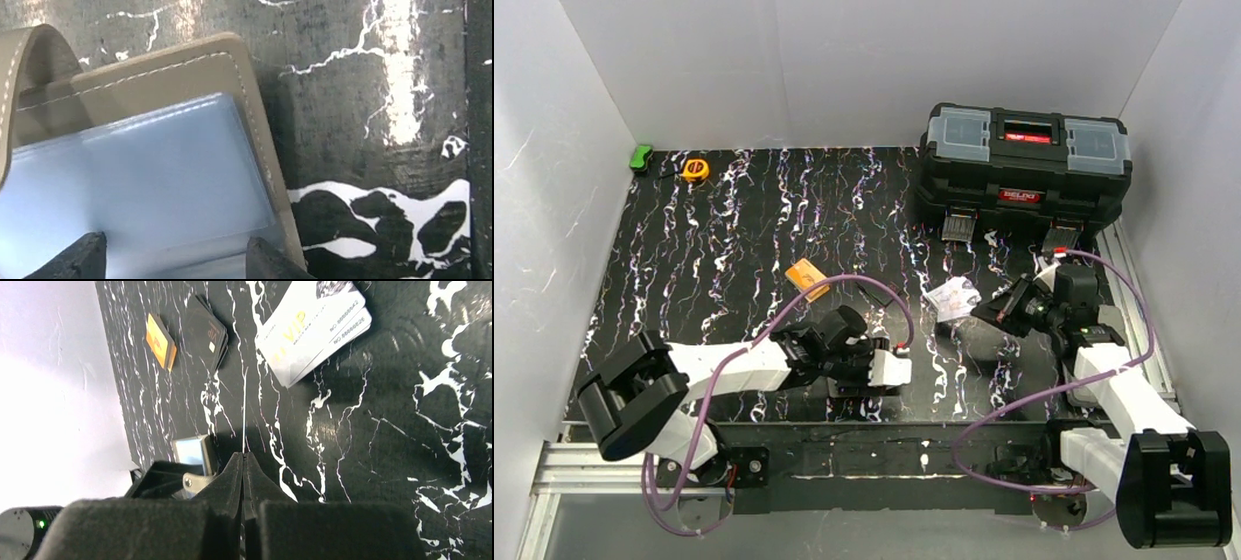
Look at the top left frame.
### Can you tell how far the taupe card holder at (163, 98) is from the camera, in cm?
Maybe 12cm.

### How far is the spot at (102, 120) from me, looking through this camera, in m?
It's roughly 0.12m from the lens.

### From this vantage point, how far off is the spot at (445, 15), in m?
It's 0.15m away.

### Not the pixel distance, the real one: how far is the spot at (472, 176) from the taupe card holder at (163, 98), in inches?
Best guess: 4in.

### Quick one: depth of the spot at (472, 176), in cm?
16cm from the camera.

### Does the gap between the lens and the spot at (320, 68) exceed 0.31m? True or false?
False.

